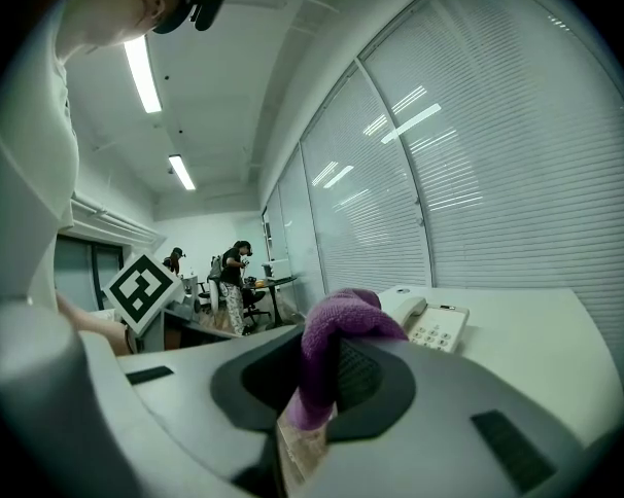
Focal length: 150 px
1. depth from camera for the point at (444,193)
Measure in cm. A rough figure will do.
54 cm
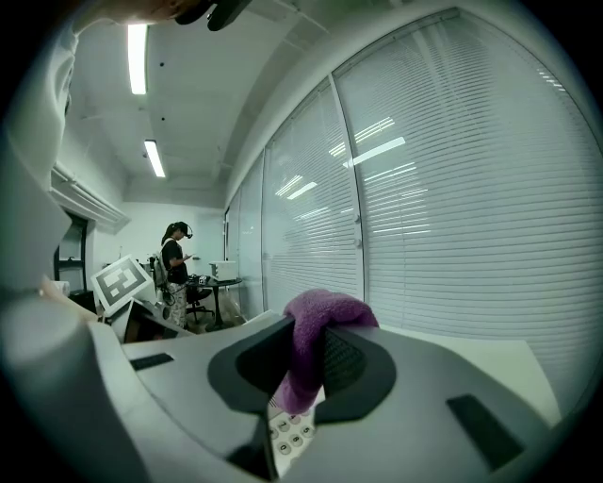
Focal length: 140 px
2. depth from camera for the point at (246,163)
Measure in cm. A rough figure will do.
216 cm
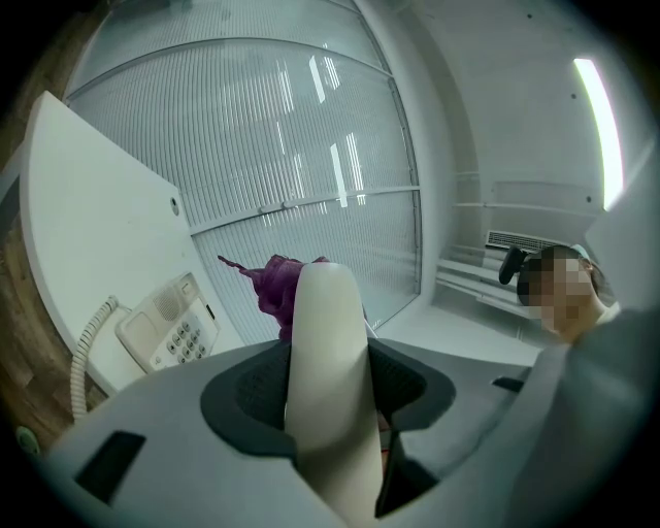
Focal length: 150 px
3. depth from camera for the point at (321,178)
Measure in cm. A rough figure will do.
76 cm
